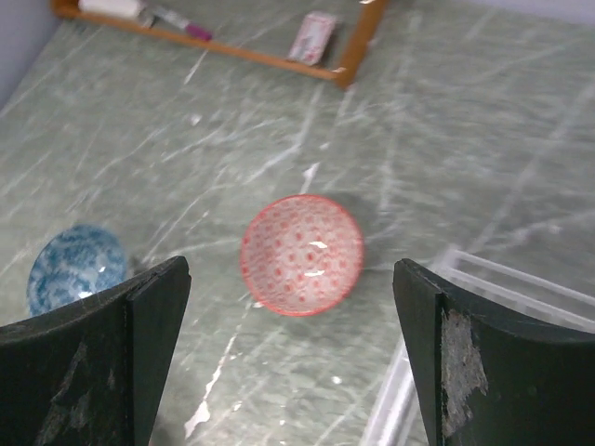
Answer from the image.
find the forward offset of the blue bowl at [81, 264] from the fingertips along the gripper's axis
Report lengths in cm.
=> 15.2 cm.
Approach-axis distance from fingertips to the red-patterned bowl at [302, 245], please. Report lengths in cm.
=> Approx. 13.4 cm.
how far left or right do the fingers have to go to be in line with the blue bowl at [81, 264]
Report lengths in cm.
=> 26.4 cm left, approximately.
